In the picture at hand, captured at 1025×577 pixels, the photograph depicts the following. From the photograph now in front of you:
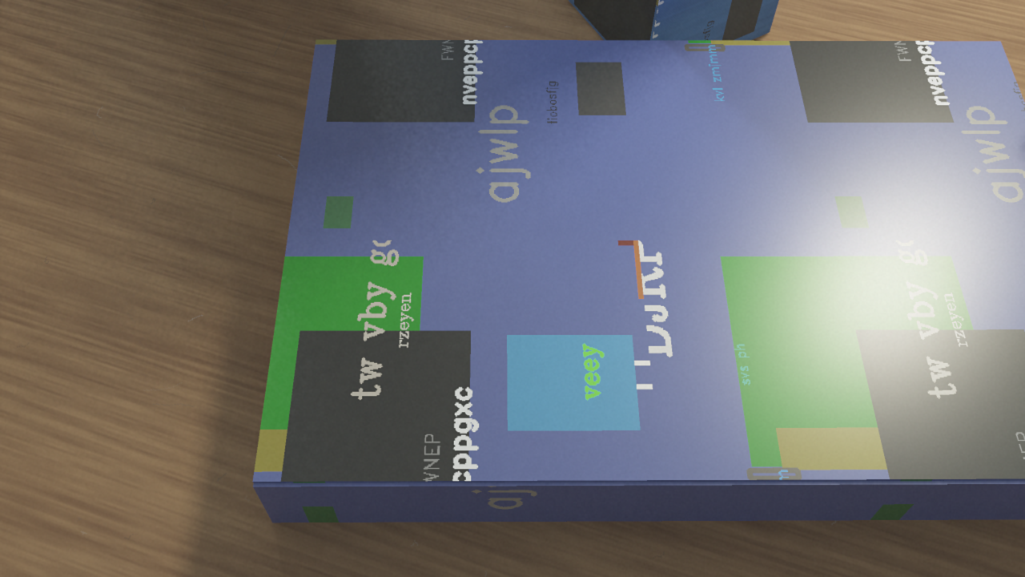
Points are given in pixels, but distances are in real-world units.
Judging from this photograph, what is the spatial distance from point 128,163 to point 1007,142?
0.296 meters

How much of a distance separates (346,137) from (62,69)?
0.132 metres

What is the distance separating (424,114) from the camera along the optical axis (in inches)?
12.86

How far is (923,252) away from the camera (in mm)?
298

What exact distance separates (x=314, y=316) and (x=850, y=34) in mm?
241

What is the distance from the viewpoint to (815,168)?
0.316 metres

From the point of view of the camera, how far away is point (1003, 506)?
272 mm

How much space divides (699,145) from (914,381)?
0.099 metres

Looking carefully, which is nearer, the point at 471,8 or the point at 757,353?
the point at 757,353

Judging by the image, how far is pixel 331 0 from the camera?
1.301 ft

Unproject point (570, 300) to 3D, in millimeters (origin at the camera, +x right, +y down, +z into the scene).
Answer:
(17, 3, 288)

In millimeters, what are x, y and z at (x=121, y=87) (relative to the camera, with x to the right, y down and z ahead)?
(-145, -74, 369)

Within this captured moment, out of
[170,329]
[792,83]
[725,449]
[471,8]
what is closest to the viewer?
[725,449]

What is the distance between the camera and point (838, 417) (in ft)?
0.879

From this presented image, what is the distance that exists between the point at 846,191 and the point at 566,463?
12.8 centimetres

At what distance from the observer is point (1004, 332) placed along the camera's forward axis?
0.283 m

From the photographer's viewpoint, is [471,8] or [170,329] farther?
[471,8]

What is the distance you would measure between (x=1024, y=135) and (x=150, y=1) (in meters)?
0.325

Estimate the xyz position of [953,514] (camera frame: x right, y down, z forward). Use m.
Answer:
(0.123, 0.063, 0.278)

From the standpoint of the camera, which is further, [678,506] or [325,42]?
[325,42]

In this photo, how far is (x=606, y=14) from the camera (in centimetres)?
37.4

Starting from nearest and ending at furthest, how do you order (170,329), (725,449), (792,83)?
(725,449) < (170,329) < (792,83)

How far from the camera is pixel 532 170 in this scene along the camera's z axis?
1.031 feet
